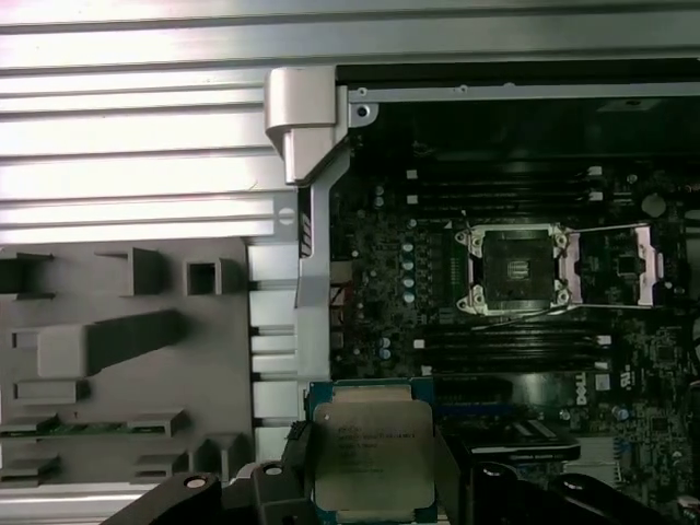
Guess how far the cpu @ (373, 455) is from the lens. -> 15.3 centimetres
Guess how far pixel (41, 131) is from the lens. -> 38.7 centimetres
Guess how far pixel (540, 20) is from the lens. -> 37.9 centimetres
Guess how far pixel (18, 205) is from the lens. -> 38.6 centimetres
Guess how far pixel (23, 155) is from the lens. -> 38.7 centimetres
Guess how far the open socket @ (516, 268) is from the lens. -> 35.7 centimetres
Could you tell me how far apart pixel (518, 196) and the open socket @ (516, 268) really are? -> 6.0 centimetres
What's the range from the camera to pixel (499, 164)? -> 36.0 centimetres
